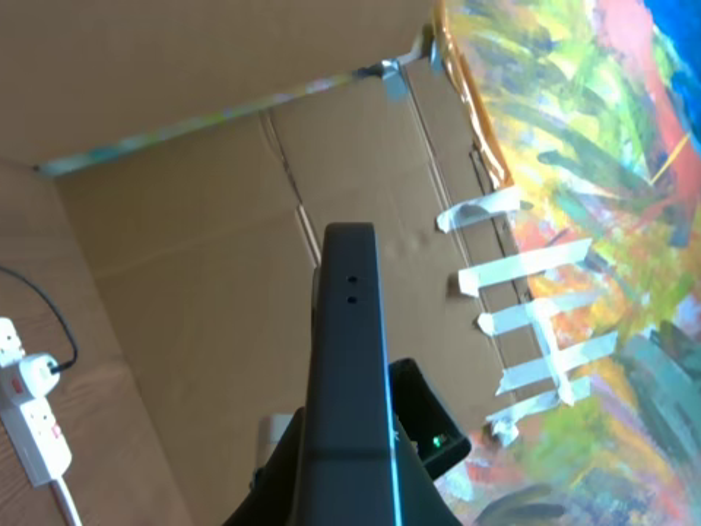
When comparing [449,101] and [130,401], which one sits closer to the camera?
[130,401]

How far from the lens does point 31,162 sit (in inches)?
32.48

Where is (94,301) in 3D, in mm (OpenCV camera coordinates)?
(-493, 74, 911)

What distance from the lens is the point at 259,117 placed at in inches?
38.00

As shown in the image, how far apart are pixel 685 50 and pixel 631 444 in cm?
91.9

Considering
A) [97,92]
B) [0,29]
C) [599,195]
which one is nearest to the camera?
[0,29]

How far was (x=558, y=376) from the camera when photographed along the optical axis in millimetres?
1060

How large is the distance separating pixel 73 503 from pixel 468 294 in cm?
78.1

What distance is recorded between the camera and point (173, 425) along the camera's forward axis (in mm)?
973

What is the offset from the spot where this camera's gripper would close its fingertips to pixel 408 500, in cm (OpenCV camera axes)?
(0.8, -0.4, -3.6)

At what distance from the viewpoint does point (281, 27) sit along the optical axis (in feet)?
2.24

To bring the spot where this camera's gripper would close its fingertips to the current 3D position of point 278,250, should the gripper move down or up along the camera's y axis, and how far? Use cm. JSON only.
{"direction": "up", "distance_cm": 5.9}

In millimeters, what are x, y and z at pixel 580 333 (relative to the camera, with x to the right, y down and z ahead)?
(519, 160, 1064)

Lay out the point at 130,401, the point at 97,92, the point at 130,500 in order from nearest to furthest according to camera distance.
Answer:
1. the point at 97,92
2. the point at 130,500
3. the point at 130,401

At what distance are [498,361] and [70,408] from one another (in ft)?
2.67

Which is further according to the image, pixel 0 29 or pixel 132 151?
pixel 132 151

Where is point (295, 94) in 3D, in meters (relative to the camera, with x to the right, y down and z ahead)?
(-0.112, -0.345, 0.971)

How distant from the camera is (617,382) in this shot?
108.1 centimetres

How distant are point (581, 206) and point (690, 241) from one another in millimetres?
289

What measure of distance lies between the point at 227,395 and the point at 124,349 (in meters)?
0.22

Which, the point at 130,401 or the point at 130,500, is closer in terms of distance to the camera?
the point at 130,500

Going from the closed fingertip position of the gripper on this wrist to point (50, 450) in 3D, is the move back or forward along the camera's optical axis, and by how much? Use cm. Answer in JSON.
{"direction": "forward", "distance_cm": 47.8}

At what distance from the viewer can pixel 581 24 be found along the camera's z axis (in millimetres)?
1037

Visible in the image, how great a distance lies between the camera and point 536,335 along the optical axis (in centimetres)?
105.0

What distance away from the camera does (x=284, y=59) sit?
0.79m

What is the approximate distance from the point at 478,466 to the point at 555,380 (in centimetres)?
25.9

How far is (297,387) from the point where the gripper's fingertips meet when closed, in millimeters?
934
